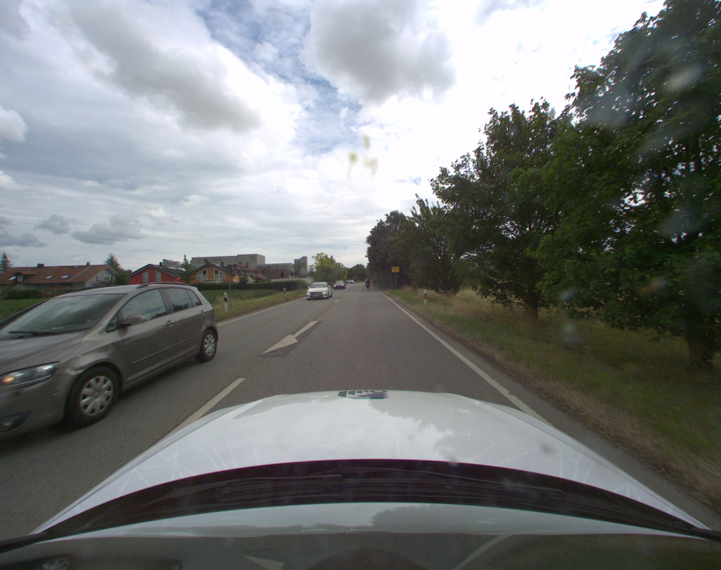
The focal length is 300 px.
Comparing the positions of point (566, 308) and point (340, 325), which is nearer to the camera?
point (566, 308)

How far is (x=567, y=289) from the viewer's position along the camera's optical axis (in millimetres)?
5638

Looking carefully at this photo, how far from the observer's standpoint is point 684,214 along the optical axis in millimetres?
3974

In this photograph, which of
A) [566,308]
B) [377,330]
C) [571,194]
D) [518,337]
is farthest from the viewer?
[377,330]

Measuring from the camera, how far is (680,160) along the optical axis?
14.0ft

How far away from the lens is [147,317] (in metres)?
4.39

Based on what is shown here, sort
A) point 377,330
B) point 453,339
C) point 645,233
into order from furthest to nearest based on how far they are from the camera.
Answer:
point 377,330 → point 453,339 → point 645,233

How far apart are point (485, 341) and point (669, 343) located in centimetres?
295

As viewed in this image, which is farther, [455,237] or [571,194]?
[455,237]

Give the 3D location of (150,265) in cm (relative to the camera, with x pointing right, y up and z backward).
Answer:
(-4214, 397, -6041)

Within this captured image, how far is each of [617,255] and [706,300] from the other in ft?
5.23

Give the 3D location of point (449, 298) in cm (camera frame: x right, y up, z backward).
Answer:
(487, -72, -1668)

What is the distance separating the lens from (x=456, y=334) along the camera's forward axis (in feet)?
25.4

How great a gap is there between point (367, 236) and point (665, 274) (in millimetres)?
42369

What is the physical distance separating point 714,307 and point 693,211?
1.51 meters

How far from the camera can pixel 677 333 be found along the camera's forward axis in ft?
16.5

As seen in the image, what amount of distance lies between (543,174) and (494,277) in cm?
521

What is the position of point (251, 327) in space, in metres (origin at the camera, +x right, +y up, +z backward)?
(-3.72, -1.42, -10.43)

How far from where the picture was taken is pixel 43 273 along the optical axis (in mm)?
61724

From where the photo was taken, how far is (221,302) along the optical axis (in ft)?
22.2

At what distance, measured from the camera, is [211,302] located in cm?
652

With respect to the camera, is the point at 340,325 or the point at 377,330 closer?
the point at 377,330

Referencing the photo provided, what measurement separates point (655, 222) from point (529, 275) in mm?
4608
